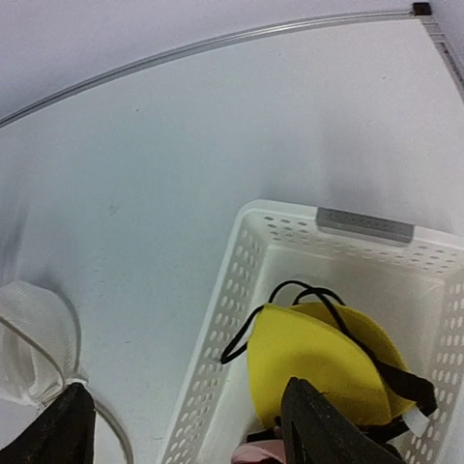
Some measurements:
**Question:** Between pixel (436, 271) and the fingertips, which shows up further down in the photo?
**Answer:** The fingertips are further down in the photo.

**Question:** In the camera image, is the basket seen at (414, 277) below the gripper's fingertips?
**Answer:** No.

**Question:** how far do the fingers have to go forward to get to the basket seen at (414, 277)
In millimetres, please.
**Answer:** Looking down the gripper's axis, the fingertips are behind the basket seen at (414, 277) by 155 millimetres.

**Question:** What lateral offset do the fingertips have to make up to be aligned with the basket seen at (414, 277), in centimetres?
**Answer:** The sideways correction needed to align the end effector with the basket seen at (414, 277) is 21.4 centimetres to the right.

